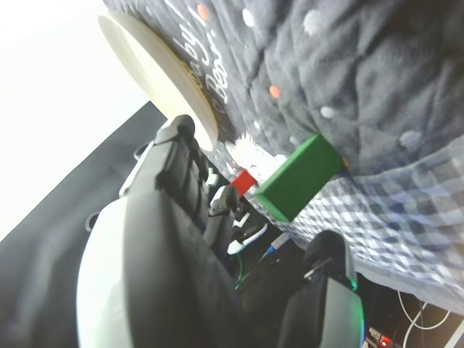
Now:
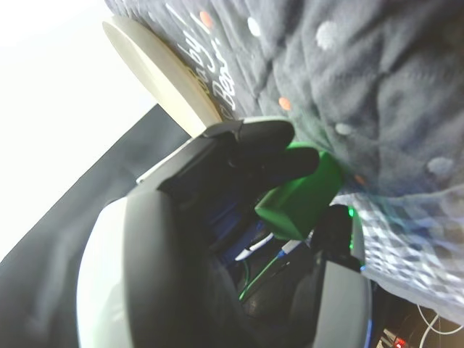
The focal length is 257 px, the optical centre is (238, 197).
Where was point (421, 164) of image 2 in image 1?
[394, 138]
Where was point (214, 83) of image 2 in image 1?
[207, 76]
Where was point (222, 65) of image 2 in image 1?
[216, 57]
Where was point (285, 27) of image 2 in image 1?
[276, 15]
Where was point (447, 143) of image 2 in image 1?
[415, 117]
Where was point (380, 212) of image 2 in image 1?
[361, 194]
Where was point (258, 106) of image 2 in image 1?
[250, 97]
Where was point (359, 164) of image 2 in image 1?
[342, 145]
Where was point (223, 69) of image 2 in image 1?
[217, 61]
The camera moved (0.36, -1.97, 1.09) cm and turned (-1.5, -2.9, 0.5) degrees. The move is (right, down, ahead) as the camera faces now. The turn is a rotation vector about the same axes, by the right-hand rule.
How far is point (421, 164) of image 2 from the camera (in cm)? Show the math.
Match in image 1: (394, 138)
Lens distortion: too large to triangulate
Depth by eye ≈ 11.5 cm
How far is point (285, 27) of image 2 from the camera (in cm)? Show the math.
Match in image 1: (276, 15)
Lens distortion: too large to triangulate
Depth by eye ≈ 11.4 cm
